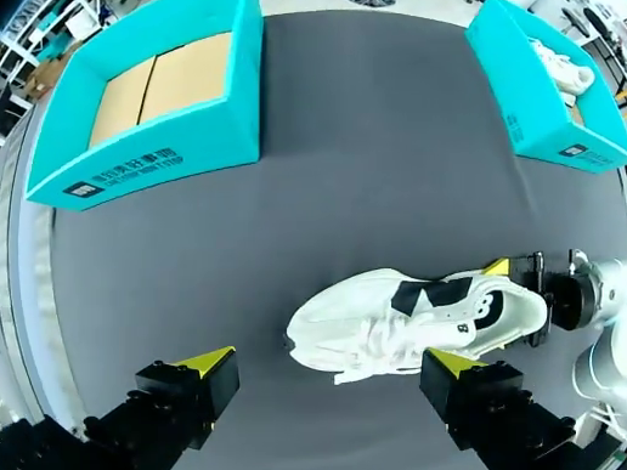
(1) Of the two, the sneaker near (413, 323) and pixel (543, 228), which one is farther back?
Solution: pixel (543, 228)
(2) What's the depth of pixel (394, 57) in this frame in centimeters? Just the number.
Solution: 33.3
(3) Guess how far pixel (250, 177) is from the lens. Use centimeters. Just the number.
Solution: 31.7
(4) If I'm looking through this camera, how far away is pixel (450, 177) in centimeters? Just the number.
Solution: 31.2
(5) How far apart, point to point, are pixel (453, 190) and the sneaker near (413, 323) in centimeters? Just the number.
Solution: 19.7
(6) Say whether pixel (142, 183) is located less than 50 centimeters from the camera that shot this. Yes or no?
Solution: Yes
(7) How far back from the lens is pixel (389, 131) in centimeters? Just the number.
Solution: 31.9
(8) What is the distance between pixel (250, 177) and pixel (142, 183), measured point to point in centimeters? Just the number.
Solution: 16.4
